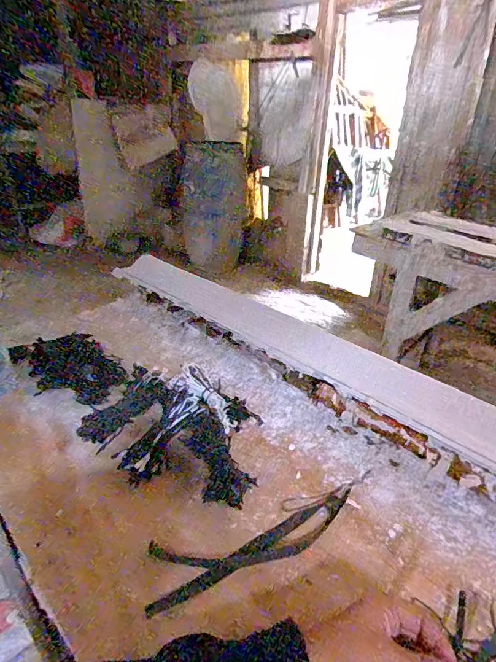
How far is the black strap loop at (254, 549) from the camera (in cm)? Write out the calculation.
Opposite edges: (146, 615), (356, 481)
True span ≈ 29.3 cm
Span in pixels = √((356 - 146)² + (615 - 481)²) = 249 px
Focal length ≈ 400 px
Distance = focal length · true span / span in pixels = 400 · 29.3 / 249 = 47.1 cm
